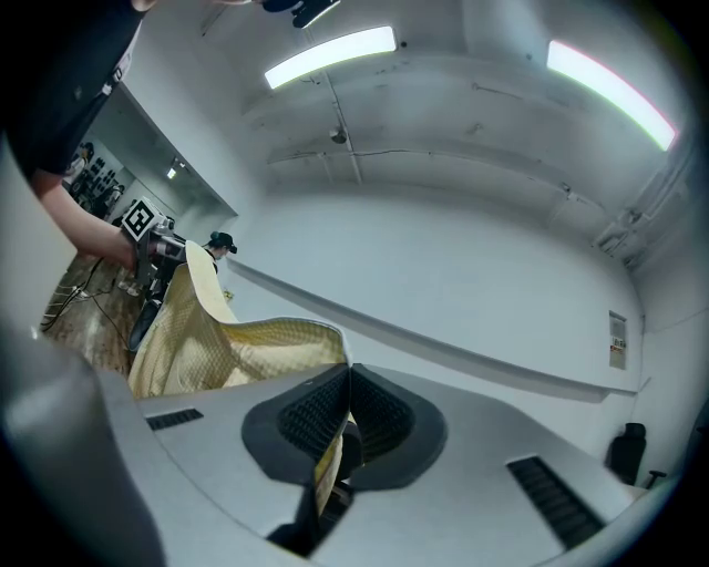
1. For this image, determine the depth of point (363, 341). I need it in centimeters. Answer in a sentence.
Point (363, 341) is at a depth of 137.0 centimeters.
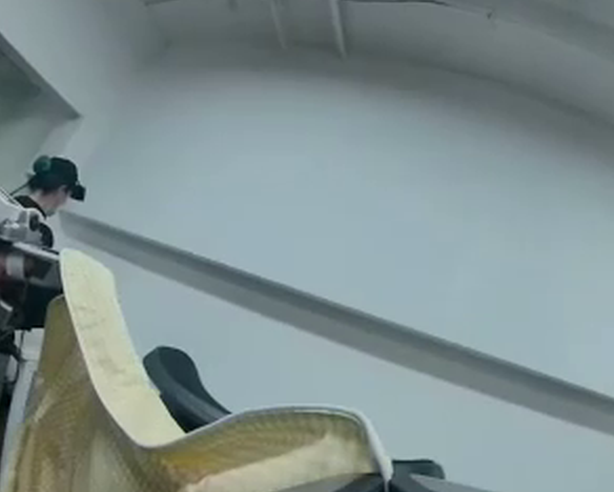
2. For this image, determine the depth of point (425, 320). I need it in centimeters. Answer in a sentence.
Point (425, 320) is at a depth of 128.2 centimeters.
